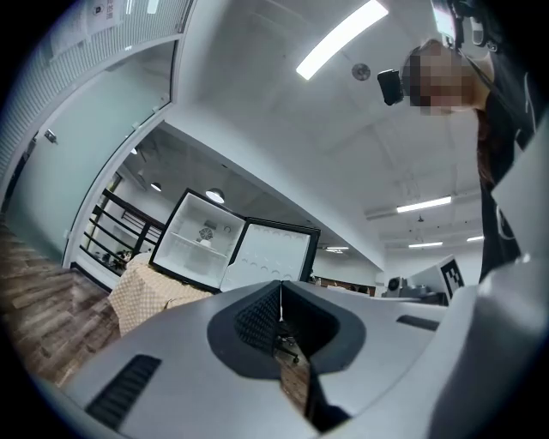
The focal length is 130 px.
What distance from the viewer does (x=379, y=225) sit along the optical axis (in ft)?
12.218

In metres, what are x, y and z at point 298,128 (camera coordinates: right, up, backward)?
(0.465, 1.891, -2.342)

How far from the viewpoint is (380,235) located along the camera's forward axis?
4156 millimetres

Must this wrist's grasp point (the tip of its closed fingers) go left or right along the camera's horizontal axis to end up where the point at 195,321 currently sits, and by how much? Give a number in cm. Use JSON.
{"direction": "left", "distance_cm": 4.8}

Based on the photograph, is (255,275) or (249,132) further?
(249,132)

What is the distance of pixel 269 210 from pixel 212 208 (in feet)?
10.752

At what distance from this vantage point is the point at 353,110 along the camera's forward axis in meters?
1.666

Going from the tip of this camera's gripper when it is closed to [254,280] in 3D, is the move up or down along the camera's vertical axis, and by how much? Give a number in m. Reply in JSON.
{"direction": "down", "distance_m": 0.228}

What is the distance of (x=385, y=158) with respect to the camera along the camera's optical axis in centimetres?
214.6

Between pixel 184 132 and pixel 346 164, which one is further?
pixel 346 164

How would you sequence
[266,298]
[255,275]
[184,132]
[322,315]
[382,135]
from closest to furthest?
[322,315], [266,298], [255,275], [184,132], [382,135]

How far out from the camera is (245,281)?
0.563m

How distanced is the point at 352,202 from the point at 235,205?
3.617 metres

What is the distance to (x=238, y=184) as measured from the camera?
11.202 feet

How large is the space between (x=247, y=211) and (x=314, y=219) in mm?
2487

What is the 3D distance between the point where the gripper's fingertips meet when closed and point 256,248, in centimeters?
54.2

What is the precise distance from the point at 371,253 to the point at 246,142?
4.649 m

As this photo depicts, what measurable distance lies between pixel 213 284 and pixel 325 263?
5638 mm

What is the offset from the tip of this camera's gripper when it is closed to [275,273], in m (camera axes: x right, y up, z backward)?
(-0.007, -0.183, -0.433)

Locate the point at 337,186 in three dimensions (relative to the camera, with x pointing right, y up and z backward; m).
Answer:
(1.565, 0.831, -3.043)

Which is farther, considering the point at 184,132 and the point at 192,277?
the point at 184,132

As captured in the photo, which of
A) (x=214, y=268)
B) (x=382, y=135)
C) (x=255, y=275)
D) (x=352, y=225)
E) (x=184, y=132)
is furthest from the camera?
(x=352, y=225)

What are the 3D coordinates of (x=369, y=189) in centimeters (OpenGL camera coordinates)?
(248.2, 80.3, -295.7)

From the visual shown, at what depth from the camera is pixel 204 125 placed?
1.529 m

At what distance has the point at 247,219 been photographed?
72.4 centimetres

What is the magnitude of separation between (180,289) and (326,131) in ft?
10.079

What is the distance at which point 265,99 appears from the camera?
1.924 m
